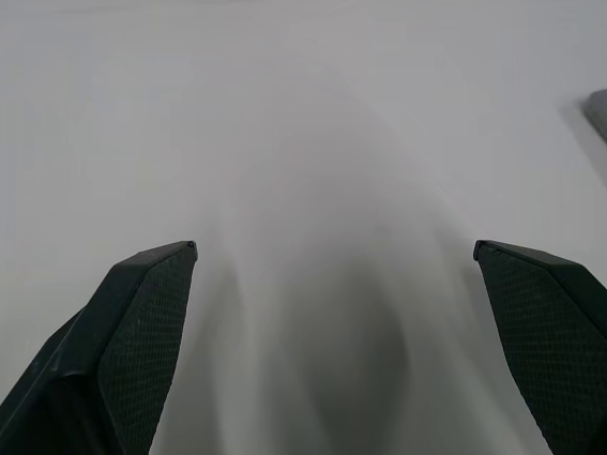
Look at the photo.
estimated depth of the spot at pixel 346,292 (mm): 123
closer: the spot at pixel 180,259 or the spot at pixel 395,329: spot at pixel 180,259
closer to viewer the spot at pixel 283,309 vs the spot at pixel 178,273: spot at pixel 178,273
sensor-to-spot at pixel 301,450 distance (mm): 97
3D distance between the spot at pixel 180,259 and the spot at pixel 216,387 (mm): 38
